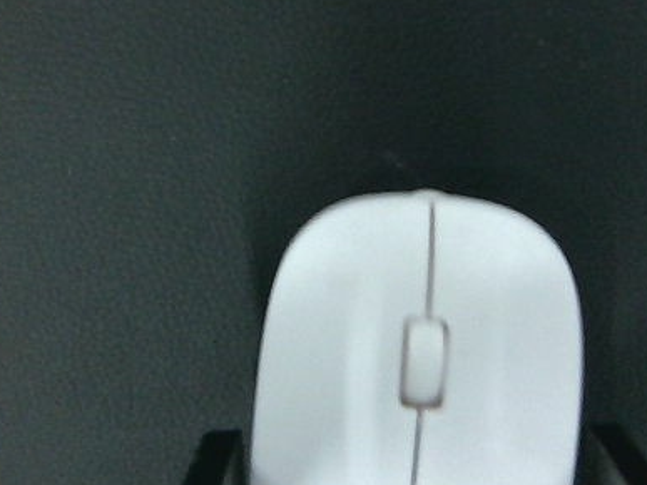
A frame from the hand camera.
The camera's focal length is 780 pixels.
the spot at pixel (346, 81) distance from lens ... 0.142 m.
the spot at pixel (422, 181) camera depth ... 0.147 m.
d(the spot at pixel (164, 14), the spot at pixel (361, 452)) ... 0.086 m.
Euclidean distance the spot at pixel (311, 214) to the spot at pixel (587, 114) ... 0.055 m.
